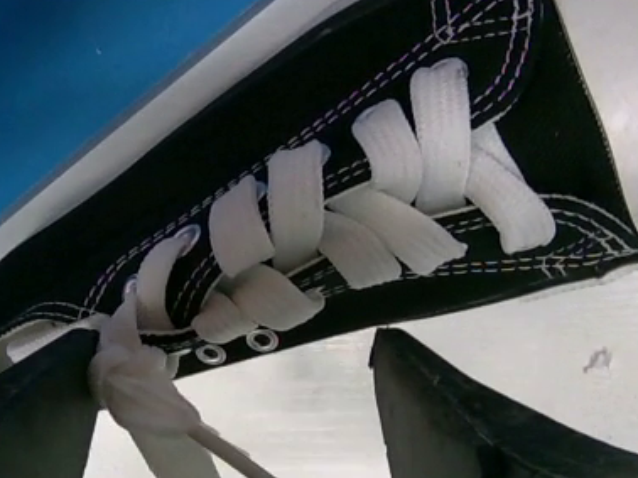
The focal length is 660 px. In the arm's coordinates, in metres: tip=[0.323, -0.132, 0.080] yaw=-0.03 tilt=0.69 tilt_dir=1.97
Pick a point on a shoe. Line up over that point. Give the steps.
Shoe: at (552, 98)
Where the gripper would land: (237, 339)
Offset right in the image ~ 0.061 m
Offset up in the image ~ 0.053 m
Image right, in the arm's axes = (cos(yaw), sin(yaw)) = (cos(-0.03), sin(-0.03)) = (1.000, -0.030)
Image up, in the arm's axes = (-sin(yaw), cos(yaw)) = (0.030, 1.000)
Move = offset right * image right + offset up * image up = 0.061 * (1.000, -0.030) + 0.053 * (0.030, 1.000) = (0.063, 0.051) m
New position = tip + move = (0.323, -0.132) + (0.063, 0.051) = (0.386, -0.081) m
Distance to move = sqrt(0.063**2 + 0.051**2) = 0.081 m
Lined up to begin with (within 0.02 m)? 0.081 >= 0.02, so no
